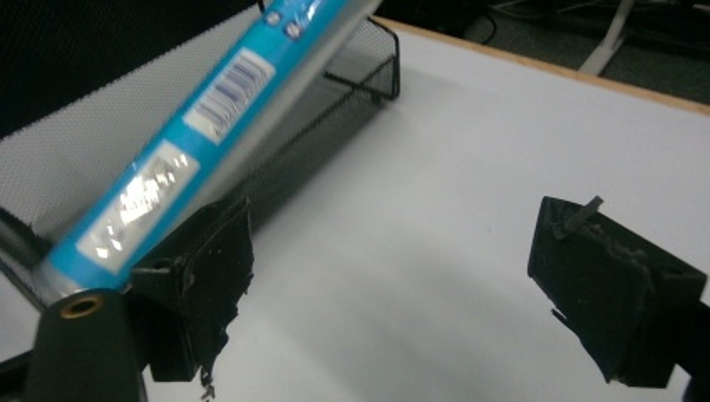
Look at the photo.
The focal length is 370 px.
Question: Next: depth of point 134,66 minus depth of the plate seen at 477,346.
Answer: There isn't a plate in this view.

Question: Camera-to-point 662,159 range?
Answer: around 290 mm

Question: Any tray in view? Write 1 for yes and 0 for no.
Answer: 1

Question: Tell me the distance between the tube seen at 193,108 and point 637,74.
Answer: around 1609 mm

